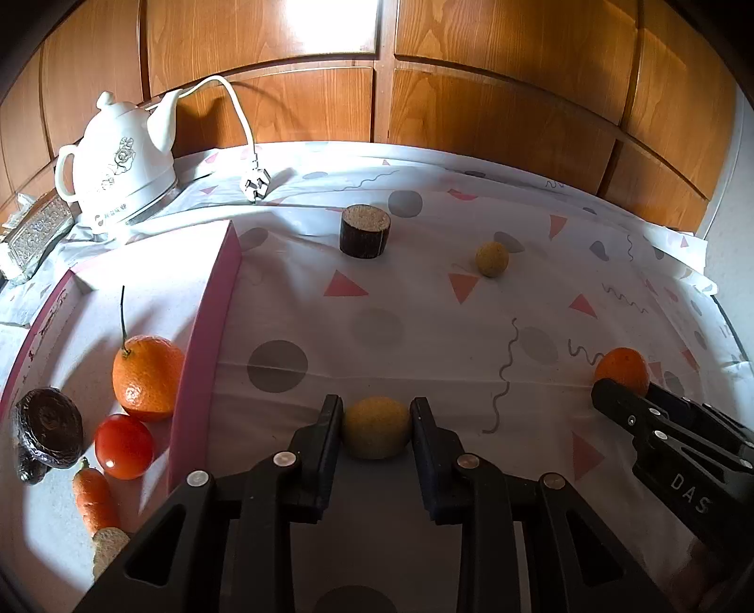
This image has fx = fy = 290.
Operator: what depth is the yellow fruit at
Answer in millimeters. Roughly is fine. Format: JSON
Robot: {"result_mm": 101}
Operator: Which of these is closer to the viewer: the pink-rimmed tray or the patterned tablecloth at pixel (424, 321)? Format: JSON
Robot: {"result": "pink-rimmed tray"}
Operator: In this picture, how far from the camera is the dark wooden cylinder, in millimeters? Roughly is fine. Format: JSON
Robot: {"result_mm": 184}
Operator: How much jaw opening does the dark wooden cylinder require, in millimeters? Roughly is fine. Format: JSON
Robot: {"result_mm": 34}
